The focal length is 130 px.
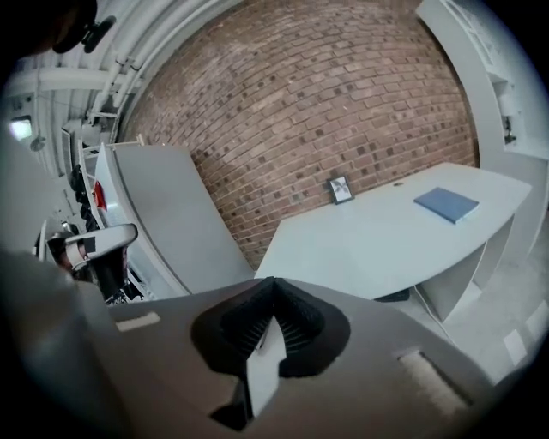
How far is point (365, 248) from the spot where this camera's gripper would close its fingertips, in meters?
0.345

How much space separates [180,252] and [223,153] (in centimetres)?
62.7

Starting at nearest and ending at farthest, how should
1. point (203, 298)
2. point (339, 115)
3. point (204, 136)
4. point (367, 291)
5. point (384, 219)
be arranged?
point (203, 298) < point (367, 291) < point (384, 219) < point (339, 115) < point (204, 136)

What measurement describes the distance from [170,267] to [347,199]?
0.917 m

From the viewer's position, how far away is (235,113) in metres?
0.644

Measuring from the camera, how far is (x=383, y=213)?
40.2 centimetres

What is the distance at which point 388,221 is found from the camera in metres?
0.356

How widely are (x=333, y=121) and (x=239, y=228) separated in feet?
2.982

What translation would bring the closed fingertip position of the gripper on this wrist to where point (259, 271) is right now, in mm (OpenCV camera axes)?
(-47, 156, 343)

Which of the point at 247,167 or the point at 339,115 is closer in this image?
the point at 339,115

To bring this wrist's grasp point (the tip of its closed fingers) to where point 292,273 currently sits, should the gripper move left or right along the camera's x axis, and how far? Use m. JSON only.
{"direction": "right", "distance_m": 0.061}

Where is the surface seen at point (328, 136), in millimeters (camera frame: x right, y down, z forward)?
(285, -412, 599)

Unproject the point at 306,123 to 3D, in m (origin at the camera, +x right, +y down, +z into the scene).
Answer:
(0.172, -0.486, 0.595)

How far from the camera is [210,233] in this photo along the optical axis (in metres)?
0.733

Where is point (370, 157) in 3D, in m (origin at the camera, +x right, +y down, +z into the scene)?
(0.525, -0.313, 0.581)

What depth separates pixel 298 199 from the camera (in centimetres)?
76.5

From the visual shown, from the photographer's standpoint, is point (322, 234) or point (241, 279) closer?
point (322, 234)

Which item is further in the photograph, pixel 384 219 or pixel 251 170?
pixel 251 170

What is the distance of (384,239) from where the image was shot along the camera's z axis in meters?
0.304

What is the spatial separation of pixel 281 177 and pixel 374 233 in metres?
0.552

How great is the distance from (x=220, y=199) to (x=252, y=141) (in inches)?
17.77

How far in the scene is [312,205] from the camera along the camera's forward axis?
0.759 metres

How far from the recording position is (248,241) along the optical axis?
0.972 metres

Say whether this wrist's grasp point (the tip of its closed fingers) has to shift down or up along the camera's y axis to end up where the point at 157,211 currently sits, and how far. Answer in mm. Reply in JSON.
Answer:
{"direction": "up", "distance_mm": 66}

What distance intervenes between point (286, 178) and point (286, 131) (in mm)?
264

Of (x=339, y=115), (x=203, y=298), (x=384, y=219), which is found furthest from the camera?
(x=339, y=115)

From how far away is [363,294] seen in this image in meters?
0.213
